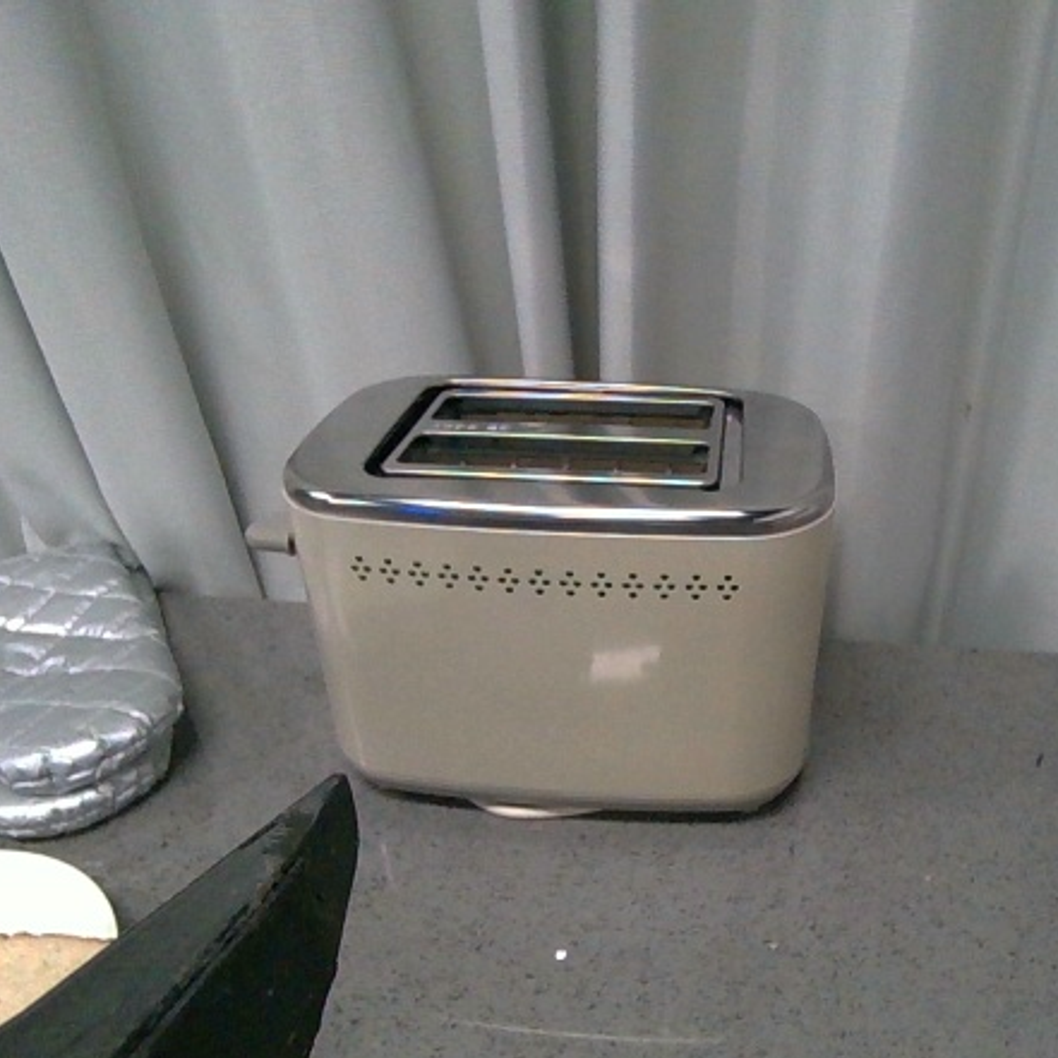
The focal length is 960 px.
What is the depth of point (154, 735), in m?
0.499
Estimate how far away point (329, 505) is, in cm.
40.7
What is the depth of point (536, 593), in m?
0.415
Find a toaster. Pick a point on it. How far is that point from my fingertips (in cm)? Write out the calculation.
Where the fingertips would meet: at (726, 802), depth ≈ 10.0 cm
Toaster: at (567, 576), depth ≈ 40.9 cm
Ahead = object depth - fingertip depth = 40.9 - 10.0 = 30.9 cm
Right of the fingertips ≈ -4.4 cm
Down from the fingertips ≈ -2.7 cm
Distance = √(ahead² + right² + down²) = √(30.9² + (-4.4)² + (-2.7)²) = 31.3 cm
